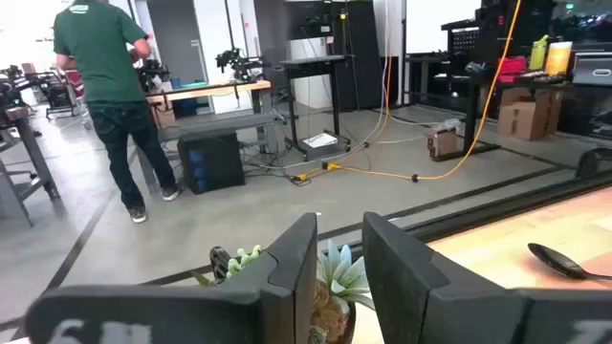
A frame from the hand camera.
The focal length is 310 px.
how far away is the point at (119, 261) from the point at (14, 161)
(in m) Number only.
2.36
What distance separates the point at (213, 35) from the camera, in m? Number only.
4.09
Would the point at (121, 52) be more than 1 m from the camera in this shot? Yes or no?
Yes
